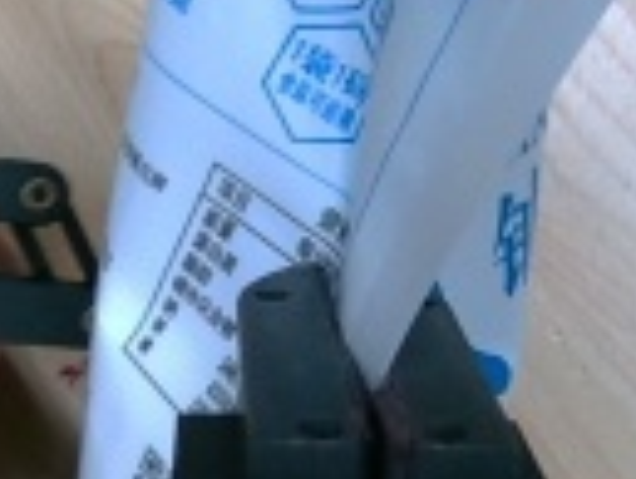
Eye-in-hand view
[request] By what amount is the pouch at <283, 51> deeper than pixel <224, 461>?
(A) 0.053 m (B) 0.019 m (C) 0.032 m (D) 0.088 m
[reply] C
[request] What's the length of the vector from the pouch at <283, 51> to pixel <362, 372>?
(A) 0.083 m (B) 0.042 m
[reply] B
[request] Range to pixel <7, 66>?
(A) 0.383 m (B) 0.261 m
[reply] B
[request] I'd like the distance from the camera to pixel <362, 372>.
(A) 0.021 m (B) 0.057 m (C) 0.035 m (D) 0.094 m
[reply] D
